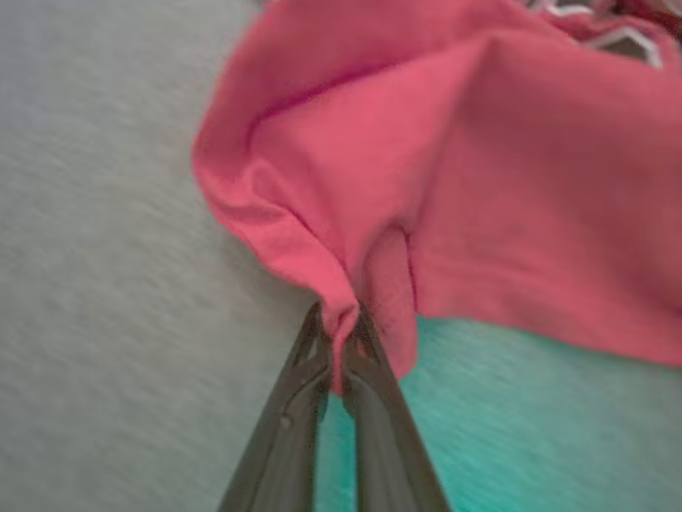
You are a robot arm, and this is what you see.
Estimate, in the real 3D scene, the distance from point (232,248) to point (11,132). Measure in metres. Roughly 0.084 metres in a straight line.
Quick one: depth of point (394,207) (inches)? Somewhere near 4.0 inches.
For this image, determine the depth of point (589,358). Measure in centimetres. Estimated at 11.3 centimetres.
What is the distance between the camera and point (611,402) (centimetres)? Looks like 10.8 centimetres.
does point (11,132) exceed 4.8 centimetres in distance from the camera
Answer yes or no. Yes
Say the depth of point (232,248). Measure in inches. 4.3 inches or so.
